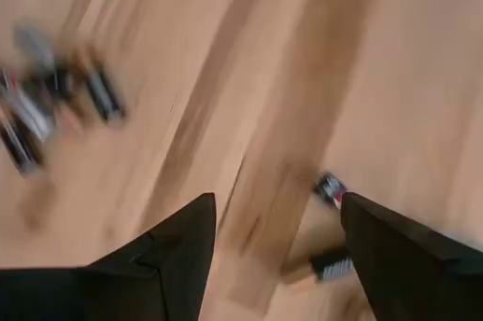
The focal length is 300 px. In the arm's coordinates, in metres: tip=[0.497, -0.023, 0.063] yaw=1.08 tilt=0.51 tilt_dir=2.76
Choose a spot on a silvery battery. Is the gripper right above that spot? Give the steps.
Silvery battery: pixel (31, 112)
Spot straight below the gripper: (278, 202)
Gap right in the image ≈ -0.148 m
Gap up in the image ≈ 0.051 m
Image right, in the arm's axes = (cos(yaw), sin(yaw)) = (cos(1.08), sin(1.08)) = (0.471, 0.882)
Image up, in the arm's axes = (-sin(yaw), cos(yaw)) = (-0.882, 0.471)
Move = gap right × image right + gap up × image up = -0.148 × (0.471, 0.882) + 0.051 × (-0.882, 0.471) = (-0.115, -0.107) m
Target = tip + move = (0.497, -0.023) + (-0.115, -0.107) = (0.382, -0.130) m
Length of the move = √((-0.115)² + (-0.107)²) = 0.157 m
Lined up (within 0.02 m)? 0.157 ≥ 0.02, so no
